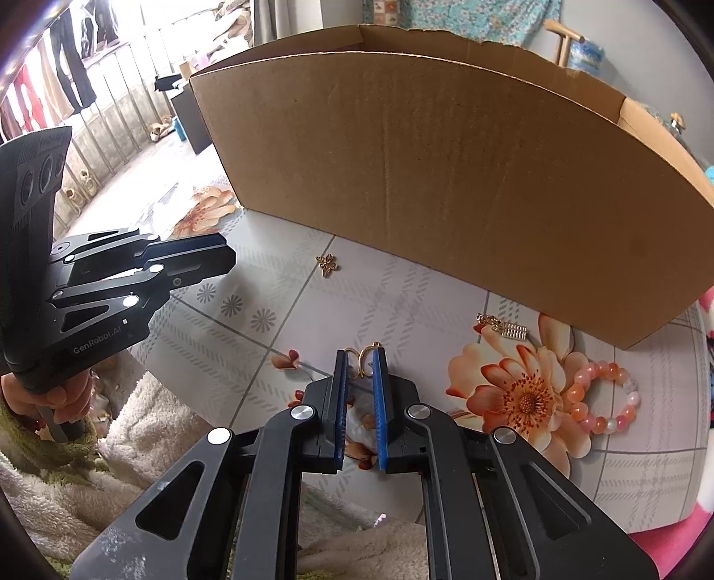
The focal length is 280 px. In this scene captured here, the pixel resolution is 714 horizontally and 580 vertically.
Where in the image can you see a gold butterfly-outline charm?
[365, 360]

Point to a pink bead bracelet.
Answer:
[607, 397]

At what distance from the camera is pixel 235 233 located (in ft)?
0.588

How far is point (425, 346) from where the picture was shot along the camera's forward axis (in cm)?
13.1

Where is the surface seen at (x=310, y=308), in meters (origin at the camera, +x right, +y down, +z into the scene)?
(-0.029, 0.008, 0.145)

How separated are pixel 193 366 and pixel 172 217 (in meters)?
0.146

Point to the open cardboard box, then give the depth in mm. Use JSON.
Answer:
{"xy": [446, 161], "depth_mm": 90}

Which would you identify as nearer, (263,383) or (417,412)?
(417,412)

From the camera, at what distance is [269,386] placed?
0.124 meters

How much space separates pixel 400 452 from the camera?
0.220ft

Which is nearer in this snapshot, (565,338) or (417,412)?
(417,412)

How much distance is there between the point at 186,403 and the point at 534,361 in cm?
18.9

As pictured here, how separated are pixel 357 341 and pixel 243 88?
138mm

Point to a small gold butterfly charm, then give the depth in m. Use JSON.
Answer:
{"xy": [327, 264], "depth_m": 0.158}

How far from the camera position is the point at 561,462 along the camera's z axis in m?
0.092

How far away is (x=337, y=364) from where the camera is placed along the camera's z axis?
106 mm

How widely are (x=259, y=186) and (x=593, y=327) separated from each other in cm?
22.2

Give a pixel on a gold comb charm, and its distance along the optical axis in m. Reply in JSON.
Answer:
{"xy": [504, 327], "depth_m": 0.132}

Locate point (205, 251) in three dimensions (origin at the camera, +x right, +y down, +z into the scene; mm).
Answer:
(-87, -23, 131)

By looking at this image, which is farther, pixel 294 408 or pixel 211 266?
pixel 211 266

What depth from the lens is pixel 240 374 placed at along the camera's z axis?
12.8cm

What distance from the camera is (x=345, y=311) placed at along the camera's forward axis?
0.143 meters
